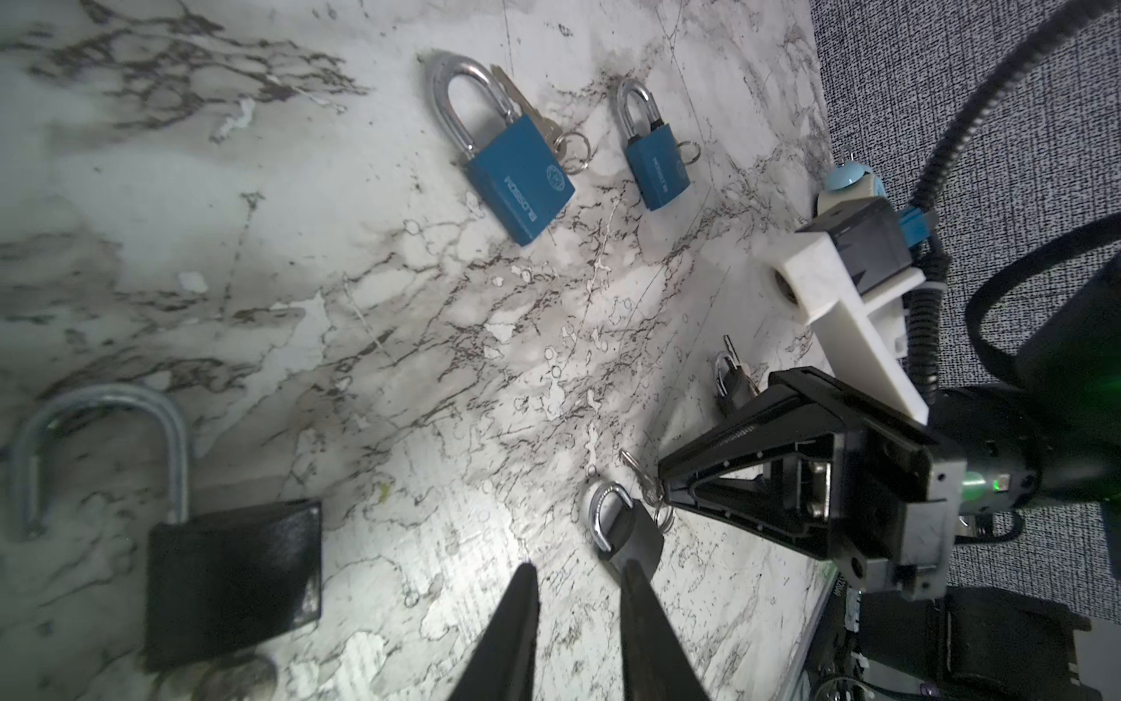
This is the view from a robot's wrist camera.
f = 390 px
**Question:** Taking max over x of the image's centre point and the larger black padlock at pixel (x=230, y=576), which would be picked, the object or the centre?
**Answer:** the centre

**Question:** If they were matching objects, which would take up fewer pixels in this wrist-camera shot, the small black padlock at pixel (x=630, y=537) or the larger black padlock at pixel (x=230, y=576)?
**Answer:** the small black padlock

**Question:** Pushing the larger black padlock at pixel (x=230, y=576) from its right side in the image, would it travel toward the edge or the middle of the photo?
**Answer:** the edge

